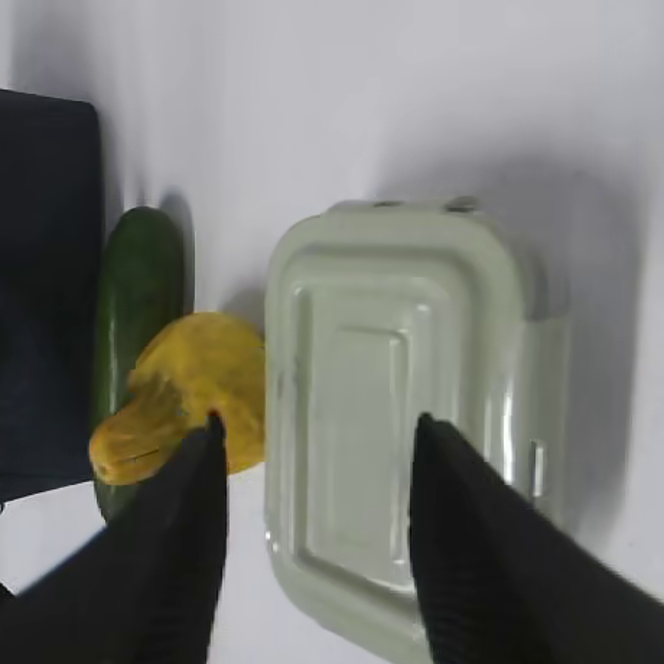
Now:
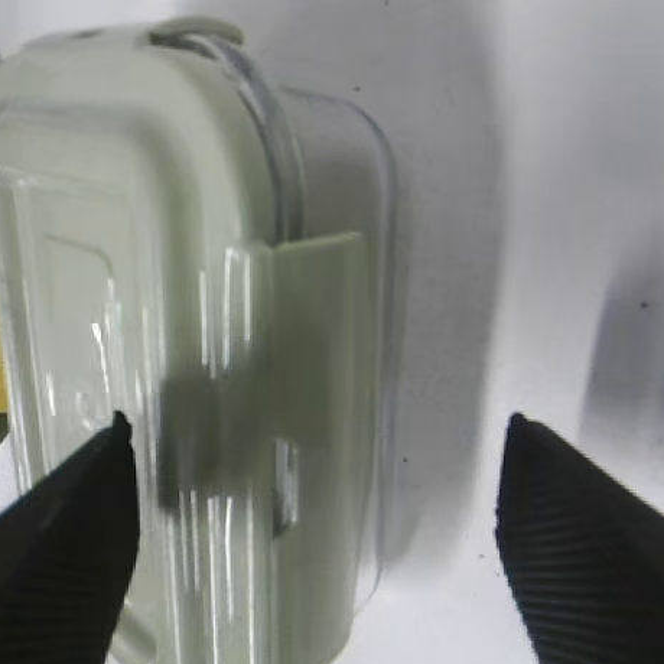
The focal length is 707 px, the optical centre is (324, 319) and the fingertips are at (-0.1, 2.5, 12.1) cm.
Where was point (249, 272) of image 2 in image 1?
[524, 337]
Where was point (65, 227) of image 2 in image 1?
[364, 319]
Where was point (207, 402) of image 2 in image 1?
[492, 418]
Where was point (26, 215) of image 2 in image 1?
[322, 314]
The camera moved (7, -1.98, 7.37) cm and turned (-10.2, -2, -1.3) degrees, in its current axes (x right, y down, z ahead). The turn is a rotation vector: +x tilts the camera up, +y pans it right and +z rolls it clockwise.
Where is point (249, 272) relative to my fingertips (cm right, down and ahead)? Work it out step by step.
Same point in image 1: (524, 337)
Lens distortion: small
With the camera's turn undone = (524, 337) rotated by (10.2, 2, 1.3) degrees = (554, 215)
Disparity in x = 554 - 249 = 305 px
Pixels from centre = 554 - 324 = 230 px
Depth = (focal length · move right - pixels from centre · move ahead) / disparity = (707 · 7 - 230 · 7.37) / 305 = (4949 - 1695.1) / 305 = 3253.9 / 305 = 10.7 cm
Right of the camera = (x - centre x) · depth / focal length = (249 - 324) · 10.7 / 707 = -1.1 cm
Down from the camera = (y - centre y) · depth / focal length = (272 - 319) · 10.7 / 707 = -0.7 cm
Offset = (right, down, depth) - fingertips = (-1.1, -0.7, 10.7) - (-0.1, 2.5, 12.1) = (-1.0, -3.2, -1.4) cm
Between the fingers? no
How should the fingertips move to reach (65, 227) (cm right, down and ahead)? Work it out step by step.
Same point in image 1: (364, 319)
Lens distortion: small
With the camera's turn undone = (364, 319) rotated by (10.2, 2, 1.3) degrees = (391, 193)
Disparity in x = 391 - 65 = 326 px
Pixels from centre = 391 - 324 = 67 px
Depth = (focal length · move right - pixels from centre · move ahead) / disparity = (707 · 7 - 67 · 7.37) / 326 = (4949 - 493.79) / 326 = 4455.21 / 326 = 13.7 cm
Right of the camera = (x - centre x) · depth / focal length = (65 - 324) · 13.7 / 707 = -5.0 cm
Down from the camera = (y - centre y) · depth / focal length = (227 - 319) · 13.7 / 707 = -1.8 cm
Offset = (right, down, depth) - fingertips = (-5.0, -1.8, 13.7) - (-0.1, 2.5, 12.1) = (-4.9, -4.3, 1.6) cm
Between the fingers? no
